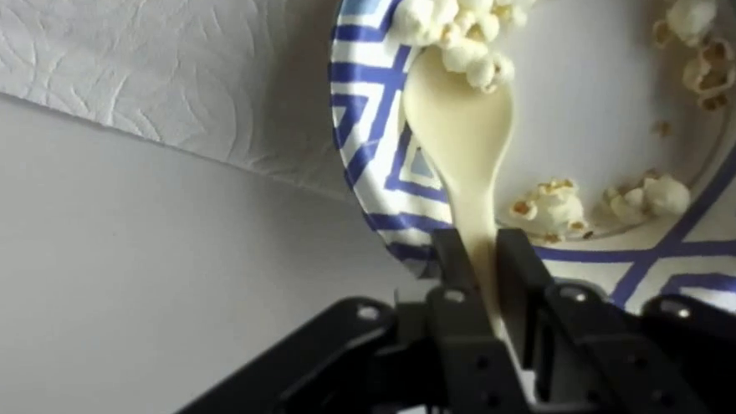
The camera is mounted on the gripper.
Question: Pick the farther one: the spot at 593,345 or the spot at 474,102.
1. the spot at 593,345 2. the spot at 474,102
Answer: 2

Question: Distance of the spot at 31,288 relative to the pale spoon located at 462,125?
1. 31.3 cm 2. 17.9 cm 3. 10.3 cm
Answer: 2

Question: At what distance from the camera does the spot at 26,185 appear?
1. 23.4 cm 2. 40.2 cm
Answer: 1

